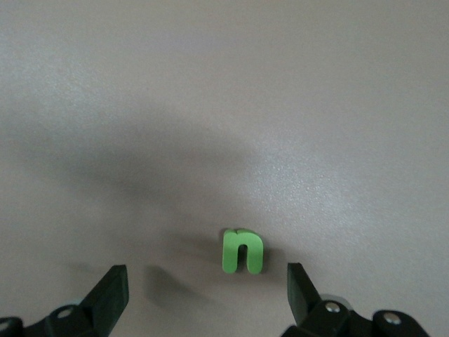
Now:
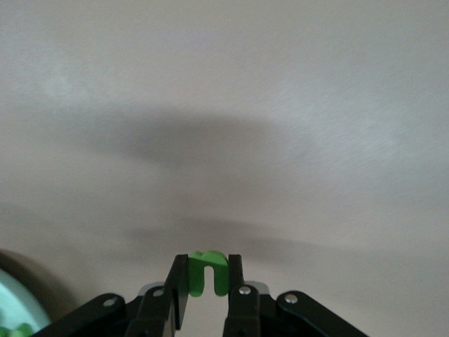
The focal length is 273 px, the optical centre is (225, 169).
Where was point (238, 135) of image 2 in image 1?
[193, 204]
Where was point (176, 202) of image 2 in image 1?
[95, 268]
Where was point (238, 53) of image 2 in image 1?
[215, 112]
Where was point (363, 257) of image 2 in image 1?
out of view
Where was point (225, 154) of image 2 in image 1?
[171, 224]
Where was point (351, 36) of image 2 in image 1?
[339, 129]
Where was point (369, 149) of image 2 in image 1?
[335, 256]
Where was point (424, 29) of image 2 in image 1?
[410, 142]
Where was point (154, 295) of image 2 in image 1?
on the gripper
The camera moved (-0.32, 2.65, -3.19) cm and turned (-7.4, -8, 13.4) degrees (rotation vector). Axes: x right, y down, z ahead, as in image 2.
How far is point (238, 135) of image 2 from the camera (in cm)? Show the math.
Match in image 1: (193, 204)
Lens distortion: small
Corrected for the turn = (193, 204) rotated by (7.4, 8, -13.4) degrees = (236, 171)
Disparity in y = 171 - 135 = 36 px
Pixels from centre = 171 - 169 = 2 px
Depth = (focal length · move down - pixels from centre · move ahead) / disparity = (273 · 2.65 - 2 · (-3.19)) / 36 = (723.45 - (-6.38)) / 36 = 729.83 / 36 = 20.3 cm
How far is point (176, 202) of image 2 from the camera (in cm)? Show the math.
Match in image 1: (95, 268)
Lens distortion: small
Corrected for the turn = (95, 268) rotated by (7.4, 8, -13.4) degrees = (163, 247)
Disparity in y = 247 - 202 = 45 px
Pixels from centre = 247 - 169 = 78 px
Depth = (focal length · move down - pixels from centre · move ahead) / disparity = (273 · 2.65 - 78 · (-3.19)) / 45 = (723.45 - (-248.82)) / 45 = 972.27 / 45 = 21.6 cm
